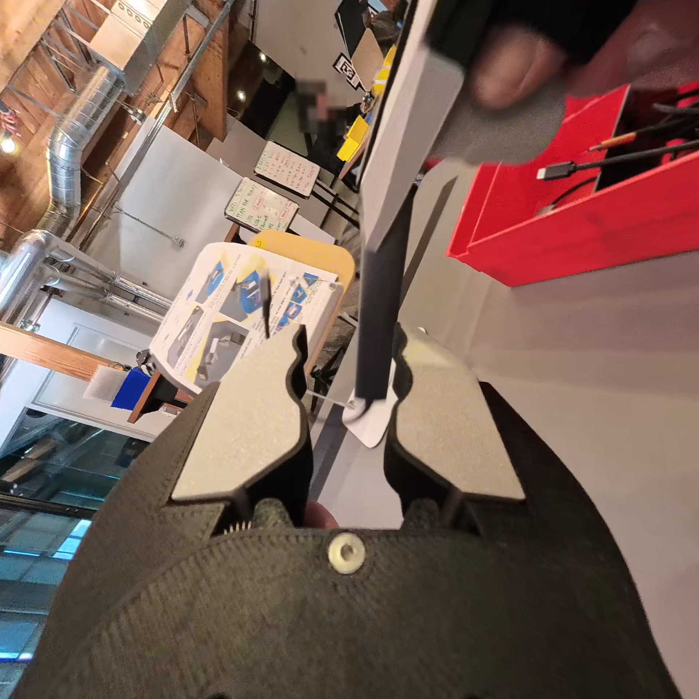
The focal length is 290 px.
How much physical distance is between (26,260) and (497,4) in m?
3.450

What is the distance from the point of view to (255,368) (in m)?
0.097

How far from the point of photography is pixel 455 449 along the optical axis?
2.78 inches

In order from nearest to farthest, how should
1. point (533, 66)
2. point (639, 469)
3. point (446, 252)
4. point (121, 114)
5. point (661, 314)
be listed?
point (533, 66) → point (639, 469) → point (661, 314) → point (446, 252) → point (121, 114)

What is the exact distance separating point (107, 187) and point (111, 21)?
1.590 meters

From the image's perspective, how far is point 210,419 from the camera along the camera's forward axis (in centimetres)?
7.9

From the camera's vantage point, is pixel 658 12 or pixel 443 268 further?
pixel 443 268

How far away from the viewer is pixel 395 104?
9.0cm

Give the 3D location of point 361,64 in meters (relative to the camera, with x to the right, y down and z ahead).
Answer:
(0.088, -2.054, 2.117)

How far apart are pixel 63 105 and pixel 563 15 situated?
500.5 centimetres

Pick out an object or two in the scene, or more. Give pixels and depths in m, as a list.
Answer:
- red bin (567,234): 0.257 m

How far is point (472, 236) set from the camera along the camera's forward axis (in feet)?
1.199

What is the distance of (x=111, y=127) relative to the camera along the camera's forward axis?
10.971 feet

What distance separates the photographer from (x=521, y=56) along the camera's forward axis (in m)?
0.079

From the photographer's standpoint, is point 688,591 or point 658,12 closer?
point 658,12

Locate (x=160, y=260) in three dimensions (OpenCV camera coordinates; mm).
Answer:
(-2626, -1238, 4080)

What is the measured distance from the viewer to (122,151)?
10.924 ft

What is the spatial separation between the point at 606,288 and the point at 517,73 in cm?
28.3
